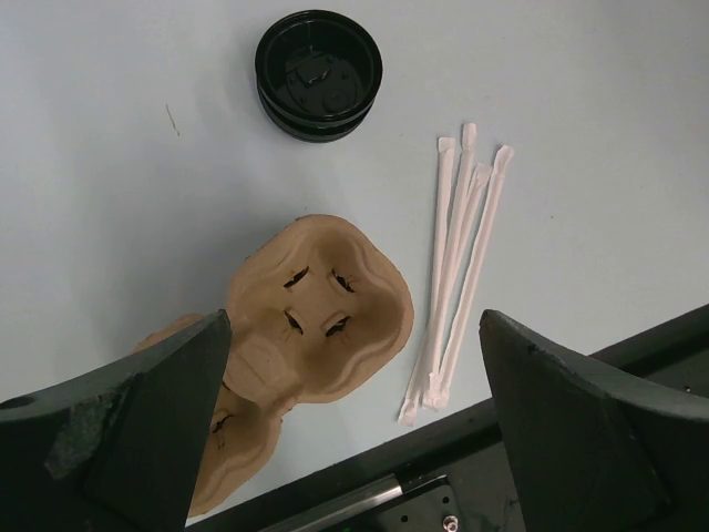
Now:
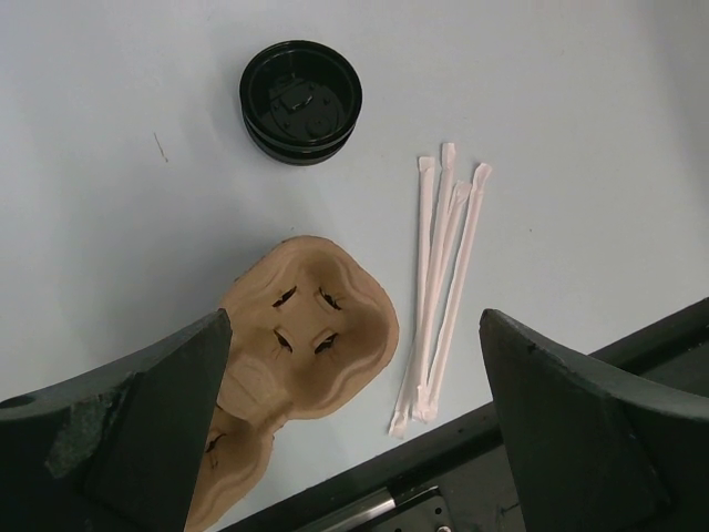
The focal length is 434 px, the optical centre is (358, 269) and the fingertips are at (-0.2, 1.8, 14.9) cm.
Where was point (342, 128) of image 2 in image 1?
[360, 104]
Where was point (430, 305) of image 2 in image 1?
[445, 290]
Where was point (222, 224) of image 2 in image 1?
[234, 201]
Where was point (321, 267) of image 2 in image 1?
[335, 248]
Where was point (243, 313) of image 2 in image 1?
[253, 292]
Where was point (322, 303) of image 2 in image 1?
[335, 284]
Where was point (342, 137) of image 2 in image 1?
[360, 114]
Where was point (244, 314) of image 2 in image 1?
[254, 293]
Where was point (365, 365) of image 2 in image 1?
[377, 350]
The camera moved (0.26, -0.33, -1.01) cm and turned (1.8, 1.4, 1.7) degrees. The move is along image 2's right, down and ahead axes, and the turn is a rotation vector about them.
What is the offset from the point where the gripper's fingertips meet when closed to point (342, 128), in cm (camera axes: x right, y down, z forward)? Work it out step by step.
Same point in image 1: (360, 104)
Lens distortion: small
Without the rotation = (360, 104) rotated by (-1.8, -1.4, -1.7) degrees = (345, 120)
Shift in y = 120 - 128 = -8 px, too small to triangulate
Depth ≈ 32.2 cm
Right of the camera = (x - centre x) · depth / focal length = (342 - 358) · 32.2 / 434 = -1.2 cm
Down from the camera = (y - centre y) · depth / focal length = (128 - 269) · 32.2 / 434 = -10.5 cm
Offset = (right, down, depth) - fingertips = (-1.2, -10.5, 32.2) - (-0.2, 1.8, 14.9) = (-1.0, -12.3, 17.3) cm
Would the fingertips close on that exact spot? no
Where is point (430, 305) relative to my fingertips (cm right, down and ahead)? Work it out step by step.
Same point in image 1: (445, 290)
Lens distortion: small
Without the rotation = (445, 290) rotated by (-1.8, -1.4, -1.7) degrees = (435, 301)
Shift in x = 435 - 430 = 5 px, too small to triangulate
Depth ≈ 38.1 cm
Right of the camera = (x - centre x) · depth / focal length = (430 - 358) · 38.1 / 434 = 6.3 cm
Down from the camera = (y - centre y) · depth / focal length = (305 - 269) · 38.1 / 434 = 3.2 cm
Offset = (right, down, depth) - fingertips = (6.3, 3.2, 38.1) - (-0.2, 1.8, 14.9) = (6.5, 1.4, 23.2) cm
Would the fingertips close on that exact spot? no
